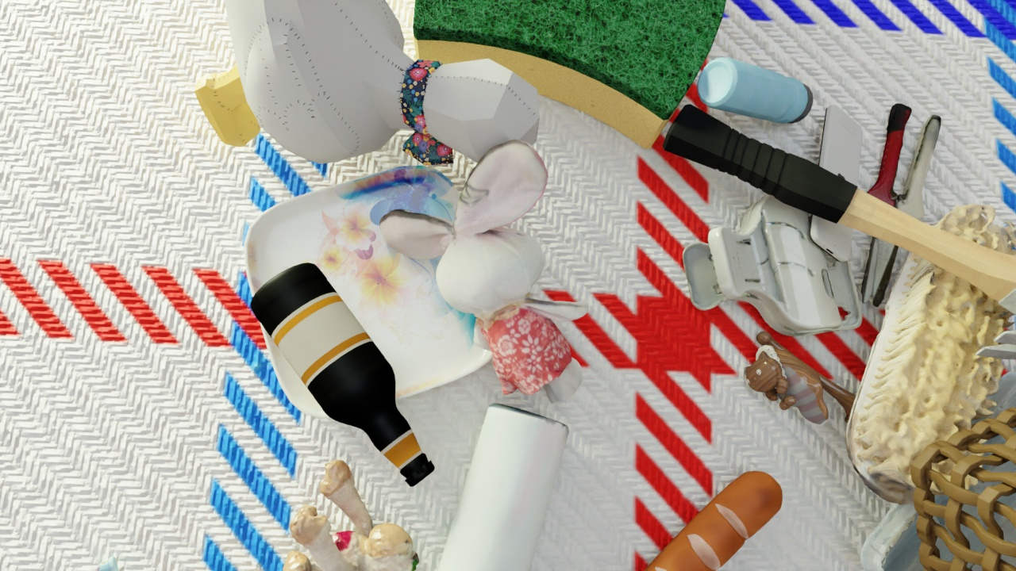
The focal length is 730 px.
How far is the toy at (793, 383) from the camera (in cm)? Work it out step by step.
Edge pixels: (755, 354), (847, 420)
Actual size: about 9.2 cm
Size in pixels = sqrt((847 - 755)^2 + (420 - 354)^2) = 113 px
Distance = focal length * actual size / size in pixels = 730 * 9.2 / 113 = 59.4 cm
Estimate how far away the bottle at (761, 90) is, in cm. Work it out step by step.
Edge pixels: (697, 78), (811, 105)
Actual size: about 10.0 cm
Size in pixels = sqrt((811 - 697)^2 + (105 - 78)^2) = 117 px
Distance = focal length * actual size / size in pixels = 730 * 10.0 / 117 = 62.4 cm
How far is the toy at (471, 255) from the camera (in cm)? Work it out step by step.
Edge pixels: (459, 195), (578, 387)
Actual size: about 16.9 cm
Size in pixels = sqrt((578 - 459)^2 + (387 - 195)^2) = 226 px
Distance = focal length * actual size / size in pixels = 730 * 16.9 / 226 = 54.6 cm
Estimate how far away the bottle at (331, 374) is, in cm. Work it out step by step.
Edge pixels: (273, 277), (423, 478)
Actual size: about 18.7 cm
Size in pixels = sqrt((423 - 273)^2 + (478 - 277)^2) = 251 px
Distance = focal length * actual size / size in pixels = 730 * 18.7 / 251 = 54.4 cm
